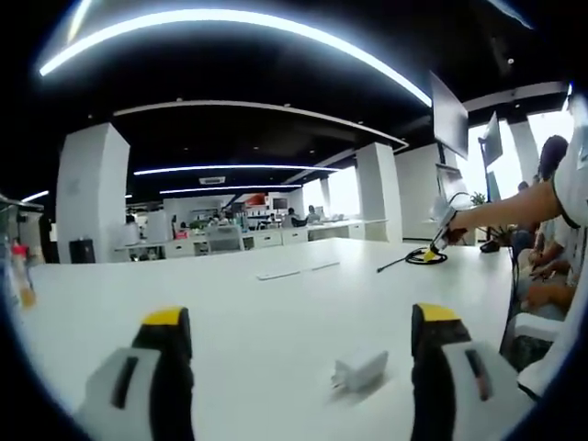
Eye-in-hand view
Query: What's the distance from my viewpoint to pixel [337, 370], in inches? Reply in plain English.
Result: Measured from the camera, pixel [337, 370] is 5.8 inches away.
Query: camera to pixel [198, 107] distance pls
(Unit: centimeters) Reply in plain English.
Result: The estimated depth of pixel [198, 107] from the camera is 233.0 centimeters.
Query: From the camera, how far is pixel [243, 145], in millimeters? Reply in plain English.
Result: From the lens, pixel [243, 145] is about 4050 millimeters away.
